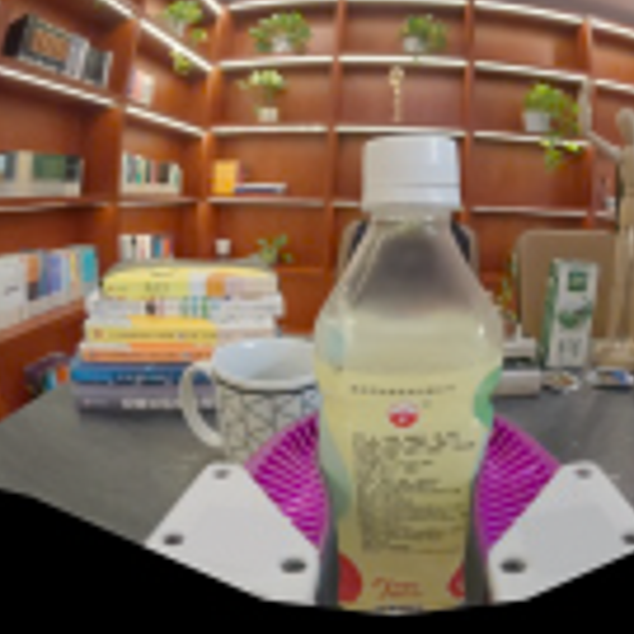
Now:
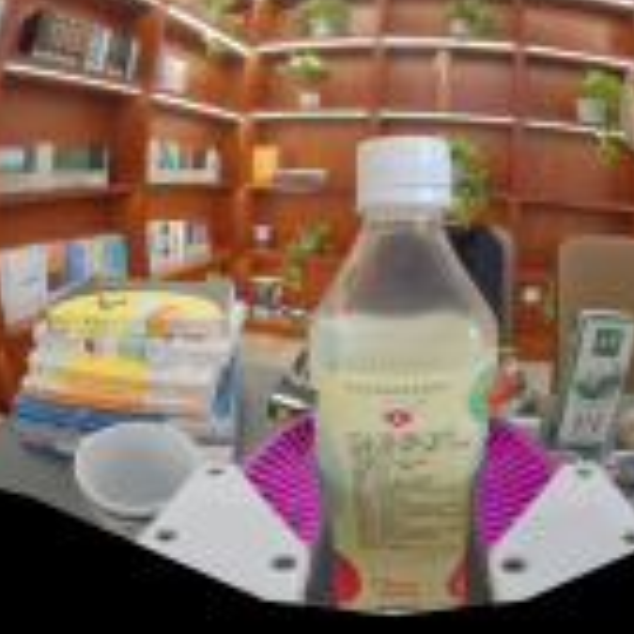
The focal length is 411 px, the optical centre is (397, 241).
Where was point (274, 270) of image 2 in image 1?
hidden
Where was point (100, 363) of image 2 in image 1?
[165, 323]
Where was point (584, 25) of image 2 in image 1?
[531, 41]
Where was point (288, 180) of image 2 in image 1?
[249, 193]
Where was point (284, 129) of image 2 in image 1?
[244, 143]
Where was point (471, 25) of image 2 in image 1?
[424, 43]
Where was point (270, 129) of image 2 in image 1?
[230, 143]
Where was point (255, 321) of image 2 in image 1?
hidden
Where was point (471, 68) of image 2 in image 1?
[424, 83]
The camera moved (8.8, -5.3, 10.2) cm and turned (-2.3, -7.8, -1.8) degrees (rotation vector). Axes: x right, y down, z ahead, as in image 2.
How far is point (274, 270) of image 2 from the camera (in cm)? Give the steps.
Same point in image 1: hidden, so can't triangulate
Depth ~ 258.3 cm
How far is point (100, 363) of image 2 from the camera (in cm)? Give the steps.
Same point in image 1: (165, 323)
Lens distortion: too large to triangulate
Depth ~ 29.2 cm
